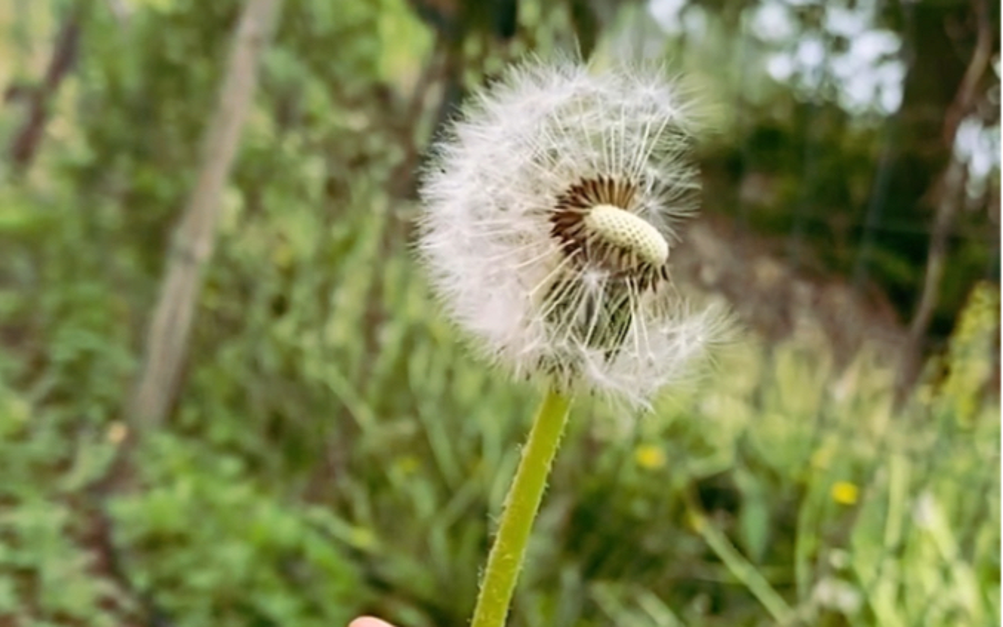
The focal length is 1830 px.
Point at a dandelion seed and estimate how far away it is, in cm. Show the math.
Pixel: (568, 229)
Edges: (532, 62), (609, 395)
Apparent span = sqrt((609 - 532)^2 + (395 - 62)^2) = 342 px
Real span ≈ 4.5 cm
Distance = focal length * real span / apparent span = 1830 * 4.5 / 342 = 24.1 cm
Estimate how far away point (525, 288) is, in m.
0.235
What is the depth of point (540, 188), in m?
0.238
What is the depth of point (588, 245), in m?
0.222
